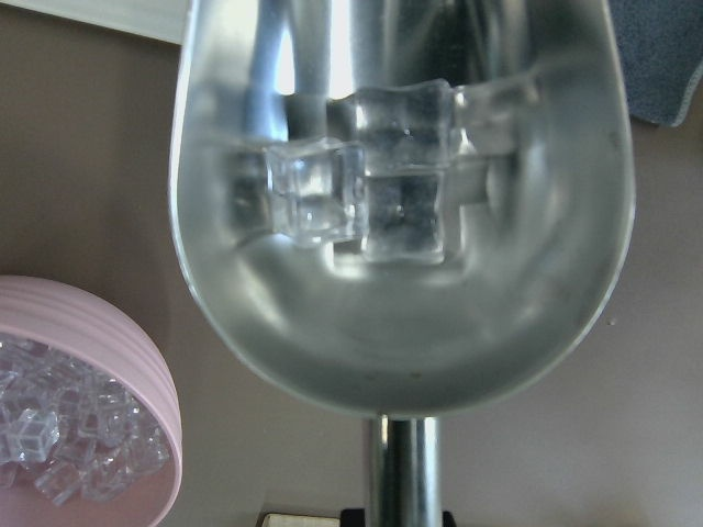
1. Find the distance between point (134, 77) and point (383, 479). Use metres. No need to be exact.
0.25 metres.
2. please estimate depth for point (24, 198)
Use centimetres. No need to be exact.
30 centimetres.
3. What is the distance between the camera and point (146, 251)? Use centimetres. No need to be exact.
33 centimetres.
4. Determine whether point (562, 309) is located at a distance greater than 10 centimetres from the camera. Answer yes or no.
Yes.
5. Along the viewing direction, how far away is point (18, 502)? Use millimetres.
350 millimetres.
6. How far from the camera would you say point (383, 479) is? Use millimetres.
123 millimetres.
